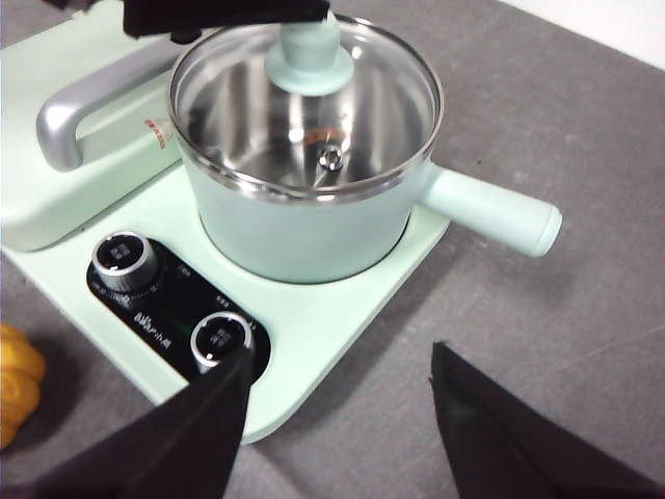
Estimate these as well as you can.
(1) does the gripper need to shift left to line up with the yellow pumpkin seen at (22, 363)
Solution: Yes
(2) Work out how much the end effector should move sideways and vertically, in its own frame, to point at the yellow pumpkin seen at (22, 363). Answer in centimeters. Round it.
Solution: Move the gripper 19 centimeters to the left and 9 centimeters down.
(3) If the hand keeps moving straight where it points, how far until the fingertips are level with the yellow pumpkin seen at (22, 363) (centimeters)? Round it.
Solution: The yellow pumpkin seen at (22, 363): 13 centimeters.
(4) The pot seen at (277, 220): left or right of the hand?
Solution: The pot seen at (277, 220)? left.
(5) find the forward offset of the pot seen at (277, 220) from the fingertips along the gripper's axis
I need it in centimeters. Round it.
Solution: The pot seen at (277, 220) is 13 centimeters ahead.
